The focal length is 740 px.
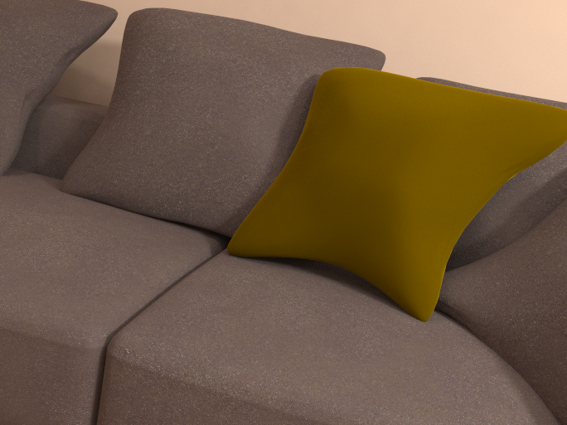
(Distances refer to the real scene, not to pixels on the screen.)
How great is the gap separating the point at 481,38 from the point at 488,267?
1.11m

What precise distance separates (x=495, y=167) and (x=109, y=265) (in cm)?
83

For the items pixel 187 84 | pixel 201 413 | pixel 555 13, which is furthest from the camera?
pixel 555 13

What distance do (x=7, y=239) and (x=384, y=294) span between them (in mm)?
807

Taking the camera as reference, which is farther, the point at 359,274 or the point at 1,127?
the point at 1,127

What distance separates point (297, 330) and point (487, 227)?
1.94ft

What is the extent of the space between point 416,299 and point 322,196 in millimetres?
314

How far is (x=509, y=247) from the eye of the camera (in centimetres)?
158

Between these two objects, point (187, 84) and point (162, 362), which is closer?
point (162, 362)

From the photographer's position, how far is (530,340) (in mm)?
1335

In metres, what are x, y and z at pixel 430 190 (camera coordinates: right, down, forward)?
(0.30, -0.04, 1.53)

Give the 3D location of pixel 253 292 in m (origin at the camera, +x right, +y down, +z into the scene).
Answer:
(-0.06, 0.16, 1.51)

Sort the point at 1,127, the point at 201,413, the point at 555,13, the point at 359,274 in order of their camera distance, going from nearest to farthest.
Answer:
the point at 201,413 → the point at 359,274 → the point at 1,127 → the point at 555,13

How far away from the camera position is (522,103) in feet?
5.28

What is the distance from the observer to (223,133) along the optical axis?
6.12ft

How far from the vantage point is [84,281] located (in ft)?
4.60

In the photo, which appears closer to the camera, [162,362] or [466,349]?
[162,362]

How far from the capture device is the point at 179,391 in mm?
1203

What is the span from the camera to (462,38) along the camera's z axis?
7.85 feet

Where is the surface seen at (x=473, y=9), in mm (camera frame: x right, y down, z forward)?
(606, -648, 2371)

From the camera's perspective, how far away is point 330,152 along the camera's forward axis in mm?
1658

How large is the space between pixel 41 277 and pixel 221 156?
633 mm

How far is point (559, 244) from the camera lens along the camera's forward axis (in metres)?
1.43
